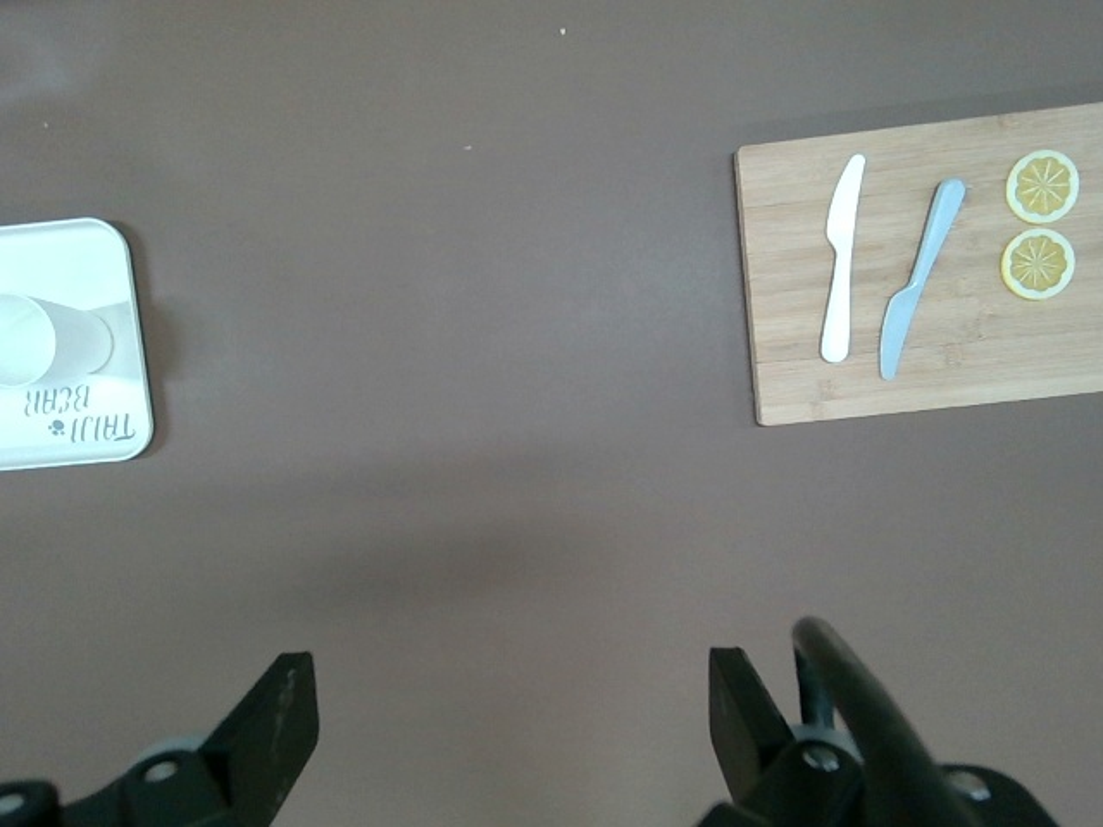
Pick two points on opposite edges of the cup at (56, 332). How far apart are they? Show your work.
Physical span ~ 6.3 cm
Edge pixels: (56, 305), (56, 381)
Span in the image = 381 - 305 = 76 px
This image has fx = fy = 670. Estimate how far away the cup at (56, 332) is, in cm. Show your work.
Distance = focal length * physical span / span in the image = 670 * 6.3 / 76 = 55.5 cm
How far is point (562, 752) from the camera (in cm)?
62.1
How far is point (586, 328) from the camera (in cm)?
58.9
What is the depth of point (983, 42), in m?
0.555
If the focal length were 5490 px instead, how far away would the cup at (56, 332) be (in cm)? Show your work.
Distance = focal length * physical span / span in the image = 5490 * 6.3 / 76 = 455.1 cm
